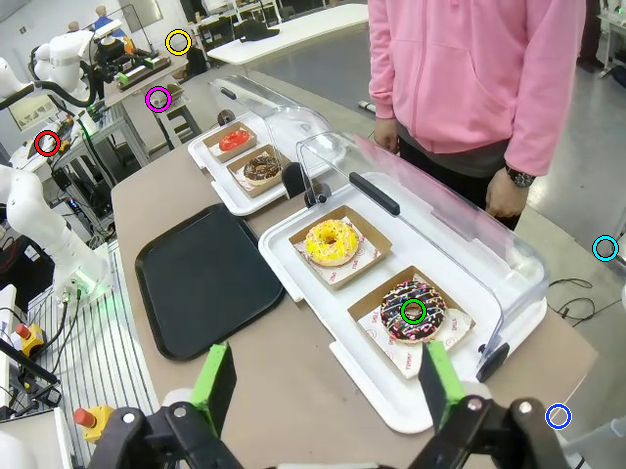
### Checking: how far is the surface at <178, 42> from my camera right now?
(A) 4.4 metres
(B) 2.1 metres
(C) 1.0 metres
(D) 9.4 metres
(A)

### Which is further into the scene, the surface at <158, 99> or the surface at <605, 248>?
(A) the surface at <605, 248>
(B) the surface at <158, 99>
(B)

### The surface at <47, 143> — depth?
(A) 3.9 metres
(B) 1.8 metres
(B)

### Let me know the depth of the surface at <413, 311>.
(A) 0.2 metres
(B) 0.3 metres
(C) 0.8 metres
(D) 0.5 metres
(D)

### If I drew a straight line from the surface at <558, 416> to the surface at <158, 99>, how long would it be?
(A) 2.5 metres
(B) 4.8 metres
(A)

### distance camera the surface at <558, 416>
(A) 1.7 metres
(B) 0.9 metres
(B)

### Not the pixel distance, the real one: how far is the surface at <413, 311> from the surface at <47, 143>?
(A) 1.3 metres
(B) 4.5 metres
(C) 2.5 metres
(C)

